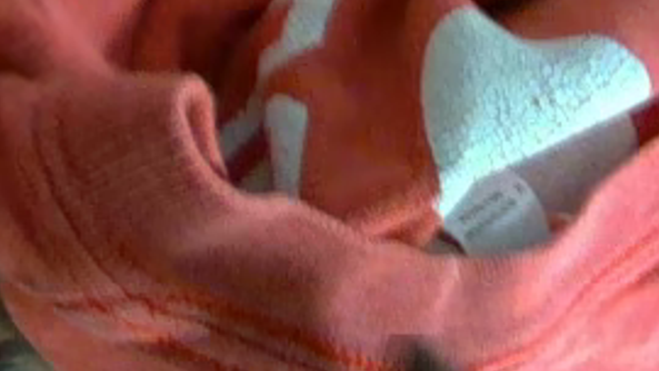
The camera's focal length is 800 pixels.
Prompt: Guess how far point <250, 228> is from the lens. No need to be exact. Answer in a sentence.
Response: The estimated depth of point <250, 228> from the camera is 100 mm.

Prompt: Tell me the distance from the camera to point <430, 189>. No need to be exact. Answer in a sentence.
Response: In this image, the depth of point <430, 189> is roughly 118 mm.

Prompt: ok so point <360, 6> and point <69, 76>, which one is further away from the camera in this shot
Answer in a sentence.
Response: Of point <360, 6> and point <69, 76>, the one with the larger depth is point <360, 6>.

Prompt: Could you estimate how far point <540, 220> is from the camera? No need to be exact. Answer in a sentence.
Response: Point <540, 220> sits 157 mm from the camera.

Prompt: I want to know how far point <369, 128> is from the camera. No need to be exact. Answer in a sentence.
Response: The camera sees point <369, 128> at a depth of 121 mm.

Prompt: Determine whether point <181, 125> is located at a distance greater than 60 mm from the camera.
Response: Yes

